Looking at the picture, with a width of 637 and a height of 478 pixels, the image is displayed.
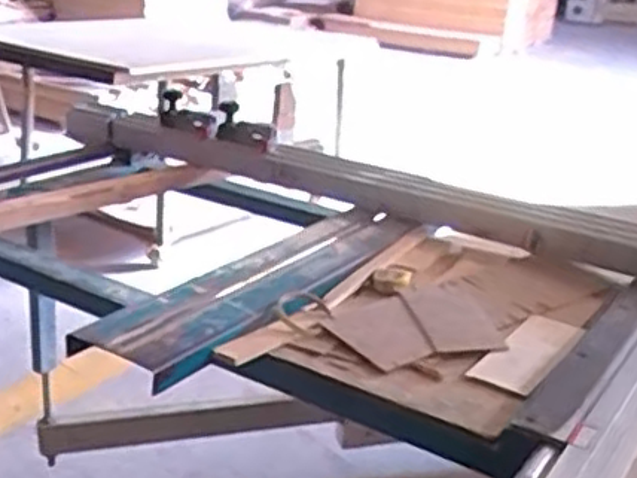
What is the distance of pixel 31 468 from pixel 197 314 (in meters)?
1.216

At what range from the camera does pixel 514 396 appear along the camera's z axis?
103.5cm

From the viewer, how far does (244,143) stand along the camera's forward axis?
170.5 centimetres

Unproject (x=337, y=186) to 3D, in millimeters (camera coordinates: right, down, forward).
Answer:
(35, -99, 1609)

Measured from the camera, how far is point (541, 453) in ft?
2.908

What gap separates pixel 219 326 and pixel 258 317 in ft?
0.229

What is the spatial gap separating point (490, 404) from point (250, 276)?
42.4cm

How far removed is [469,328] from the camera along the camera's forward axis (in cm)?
116.9

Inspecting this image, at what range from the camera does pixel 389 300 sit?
4.050ft

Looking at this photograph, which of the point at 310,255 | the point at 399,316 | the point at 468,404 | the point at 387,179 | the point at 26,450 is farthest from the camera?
the point at 26,450

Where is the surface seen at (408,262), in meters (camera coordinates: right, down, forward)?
(0.150, 0.039, 1.424)

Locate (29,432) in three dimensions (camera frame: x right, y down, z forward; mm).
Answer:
(-738, 492, 2202)

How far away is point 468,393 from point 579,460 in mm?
184

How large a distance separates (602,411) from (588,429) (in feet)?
0.118

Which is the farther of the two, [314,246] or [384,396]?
[314,246]

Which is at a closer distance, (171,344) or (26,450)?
(171,344)

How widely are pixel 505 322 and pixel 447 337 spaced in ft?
0.382

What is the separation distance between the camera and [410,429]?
1.014 metres

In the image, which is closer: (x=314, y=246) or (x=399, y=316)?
(x=399, y=316)

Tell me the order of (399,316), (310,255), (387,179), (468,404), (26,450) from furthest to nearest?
(26,450), (387,179), (310,255), (399,316), (468,404)

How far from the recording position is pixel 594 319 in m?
1.228

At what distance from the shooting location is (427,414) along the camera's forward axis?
0.995 meters

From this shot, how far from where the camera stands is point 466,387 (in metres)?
1.049
